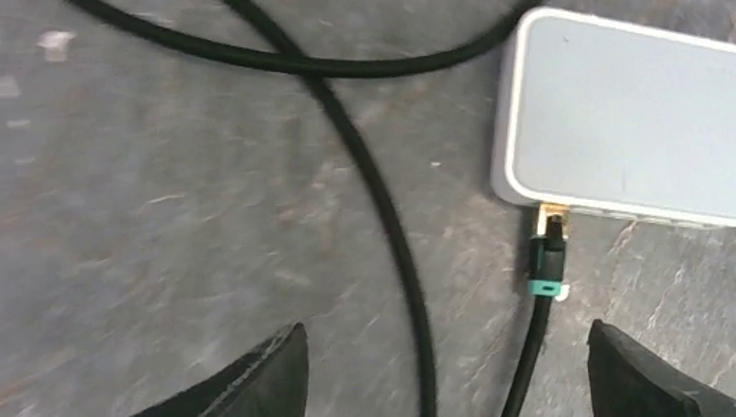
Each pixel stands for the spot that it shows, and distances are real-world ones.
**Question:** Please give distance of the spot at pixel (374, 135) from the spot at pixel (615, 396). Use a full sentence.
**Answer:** The straight-line distance between the spot at pixel (374, 135) and the spot at pixel (615, 396) is 147 millimetres.

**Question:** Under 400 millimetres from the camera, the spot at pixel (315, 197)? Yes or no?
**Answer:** Yes

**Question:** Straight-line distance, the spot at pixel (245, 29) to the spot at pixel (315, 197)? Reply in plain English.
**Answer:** Straight-line distance, the spot at pixel (245, 29) to the spot at pixel (315, 197): 66 millimetres.

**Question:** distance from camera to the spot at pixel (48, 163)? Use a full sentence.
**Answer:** Relative to the camera, the spot at pixel (48, 163) sits at a depth of 234 millimetres.

